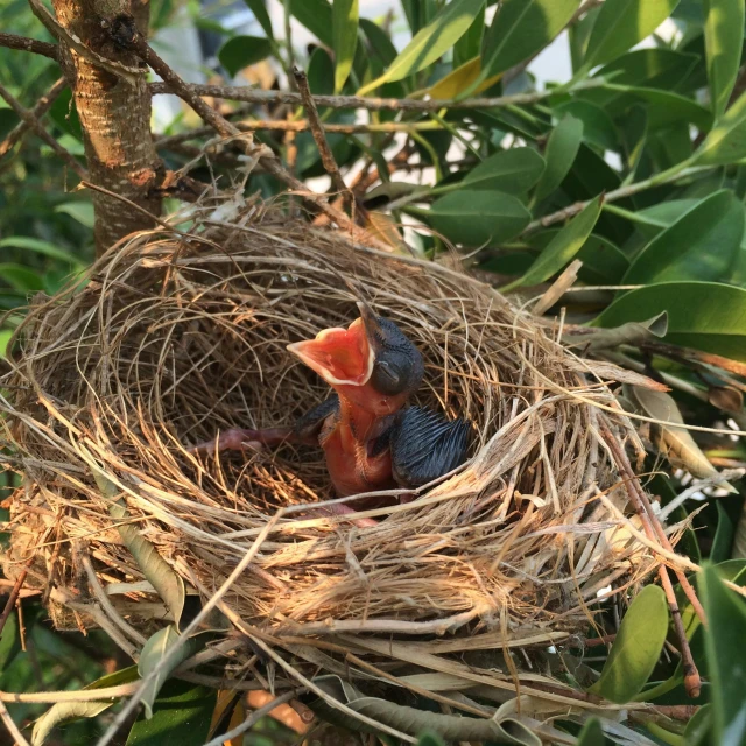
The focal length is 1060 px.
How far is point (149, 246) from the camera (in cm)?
28.3
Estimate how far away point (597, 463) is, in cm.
25.8
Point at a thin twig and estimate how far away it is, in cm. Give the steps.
Location: (364, 99)
Edges: (150, 89), (605, 82)
Size in pixels = sqrt((605 - 150)^2 + (89 - 82)^2) = 455 px
True size: about 12.2 cm
Distance from the camera = focal length * true size / size in pixels = 1060 * 12.2 / 455 = 28.4 cm
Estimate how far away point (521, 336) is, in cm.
28.6
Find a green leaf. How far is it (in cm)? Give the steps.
Location: (635, 647)
Edges: (612, 701), (660, 589)
Size in pixels = sqrt((660 - 612)^2 + (701 - 589)^2) = 122 px
True size: about 2.4 cm
Distance from the camera = focal length * true size / size in pixels = 1060 * 2.4 / 122 = 20.9 cm
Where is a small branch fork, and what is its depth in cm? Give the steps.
Location: (662, 571)
Edges: (604, 424), (699, 690)
Size in pixels = sqrt((699 - 604)^2 + (690 - 424)^2) = 282 px
True size: about 6.5 cm
Distance from the camera = focal length * true size / size in pixels = 1060 * 6.5 / 282 = 24.4 cm
